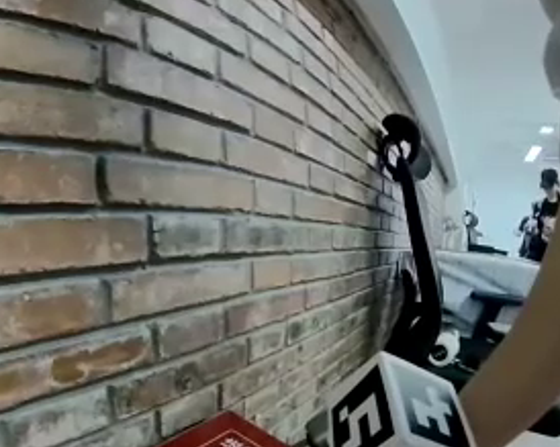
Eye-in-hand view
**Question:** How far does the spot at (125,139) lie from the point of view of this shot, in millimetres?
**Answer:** Roughly 290 millimetres

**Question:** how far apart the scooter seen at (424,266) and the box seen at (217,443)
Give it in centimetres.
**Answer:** Roughly 70.6 centimetres

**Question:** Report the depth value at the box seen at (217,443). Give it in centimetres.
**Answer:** Roughly 30.7 centimetres

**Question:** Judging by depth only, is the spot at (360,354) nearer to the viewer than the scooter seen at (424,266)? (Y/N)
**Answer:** N

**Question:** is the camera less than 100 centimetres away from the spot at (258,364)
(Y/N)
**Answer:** Y

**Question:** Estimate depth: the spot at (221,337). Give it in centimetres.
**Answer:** Roughly 40.6 centimetres

